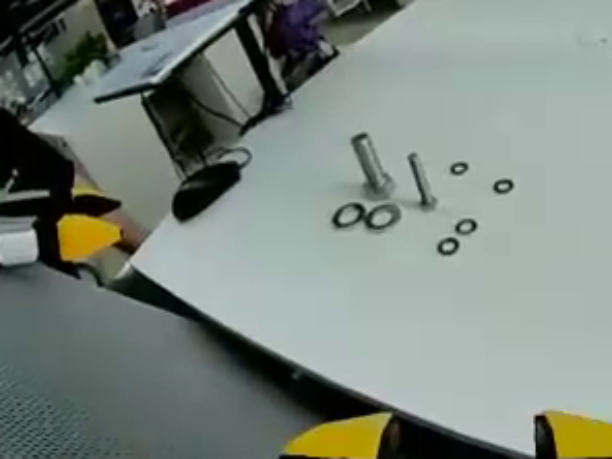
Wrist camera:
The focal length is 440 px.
the spot at (559, 255) range from camera (inches):
11
the spot at (346, 112) range from camera (inches):
24
the spot at (92, 110) range from camera (inches):
74
the spot at (133, 114) range from camera (inches):
78
